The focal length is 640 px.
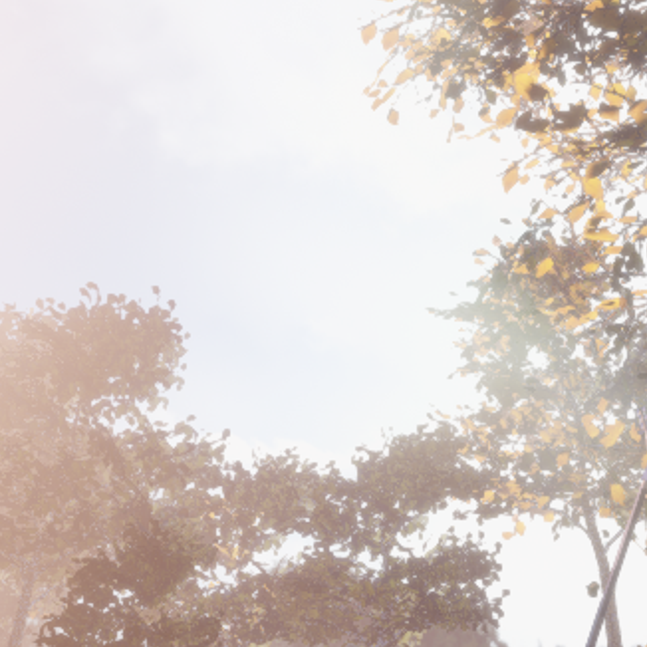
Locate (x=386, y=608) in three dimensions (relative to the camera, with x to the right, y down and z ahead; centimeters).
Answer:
(435, 1718, 4196)

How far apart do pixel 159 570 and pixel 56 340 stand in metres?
19.2

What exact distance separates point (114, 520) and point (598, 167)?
3627 cm

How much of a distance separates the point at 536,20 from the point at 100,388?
36719 millimetres

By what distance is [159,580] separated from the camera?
3120cm

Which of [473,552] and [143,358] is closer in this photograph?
[473,552]

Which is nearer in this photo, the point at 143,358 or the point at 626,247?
the point at 626,247

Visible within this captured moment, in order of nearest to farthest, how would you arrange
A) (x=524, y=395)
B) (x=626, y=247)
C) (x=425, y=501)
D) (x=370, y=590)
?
(x=626, y=247) < (x=524, y=395) < (x=370, y=590) < (x=425, y=501)

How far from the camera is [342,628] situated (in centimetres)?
5058

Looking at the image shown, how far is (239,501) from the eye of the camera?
53348 mm

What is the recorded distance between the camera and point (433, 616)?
42202 millimetres

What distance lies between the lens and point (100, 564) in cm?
2868

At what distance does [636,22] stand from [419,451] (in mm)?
36900

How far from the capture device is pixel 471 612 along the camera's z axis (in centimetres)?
4339

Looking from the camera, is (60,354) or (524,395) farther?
(60,354)

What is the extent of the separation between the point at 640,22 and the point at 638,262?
316 inches

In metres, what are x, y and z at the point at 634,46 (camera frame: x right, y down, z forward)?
(10.29, -9.19, 18.62)

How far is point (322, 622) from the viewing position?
48.4m

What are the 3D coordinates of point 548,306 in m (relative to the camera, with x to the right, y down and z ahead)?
(17.18, -1.39, 46.06)

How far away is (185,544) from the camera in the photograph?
3090 cm

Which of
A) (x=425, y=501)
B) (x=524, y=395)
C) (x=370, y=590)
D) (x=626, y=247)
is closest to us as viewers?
(x=626, y=247)

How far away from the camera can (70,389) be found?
44798 millimetres

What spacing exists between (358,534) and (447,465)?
7.91m
